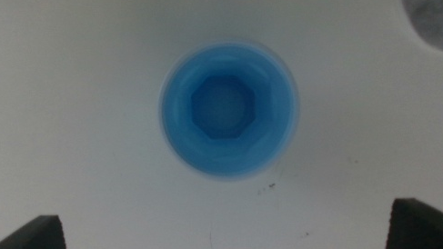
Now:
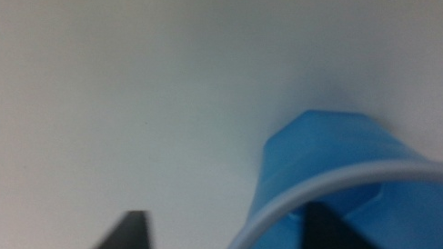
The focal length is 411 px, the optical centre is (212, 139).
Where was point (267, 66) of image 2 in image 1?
[187, 53]
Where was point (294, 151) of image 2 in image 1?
[207, 96]
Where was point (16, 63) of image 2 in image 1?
[50, 66]
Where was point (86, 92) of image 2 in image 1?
[90, 78]
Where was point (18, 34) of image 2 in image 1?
[52, 50]
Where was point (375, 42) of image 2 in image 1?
[237, 35]
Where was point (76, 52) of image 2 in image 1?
[84, 56]
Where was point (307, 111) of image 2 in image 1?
[211, 75]
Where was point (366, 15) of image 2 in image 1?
[230, 23]
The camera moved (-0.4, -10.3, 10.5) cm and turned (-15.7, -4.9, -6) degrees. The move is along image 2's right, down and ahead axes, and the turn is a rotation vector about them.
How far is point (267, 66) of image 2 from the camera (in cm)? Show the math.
Same point in image 1: (187, 53)
Lens distortion: small
With the camera's turn undone = (187, 53) rotated by (15.7, 4.9, 6) degrees = (238, -75)
Parallax in y = -75 - 66 = -141 px
Pixels from centre = -75 - 139 = -214 px
Depth = (focal length * move down - pixels from centre * move ahead) / parallax = (411 * (-10.3) - (-214) * 10.5) / (-141) = (-4233.3 - (-2247)) / (-141) = -1986.3 / (-141) = 14.1 cm
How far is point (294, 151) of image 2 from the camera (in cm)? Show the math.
Same point in image 1: (207, 96)
Lens distortion: small
With the camera's turn undone = (207, 96) rotated by (15.7, 4.9, 6) degrees = (254, -23)
Parallax in y = -23 - 151 = -174 px
Pixels from centre = -23 - 139 = -162 px
Depth = (focal length * move down - pixels from centre * move ahead) / parallax = (411 * (-10.3) - (-162) * 10.5) / (-174) = (-4233.3 - (-1701)) / (-174) = -2532.3 / (-174) = 14.6 cm
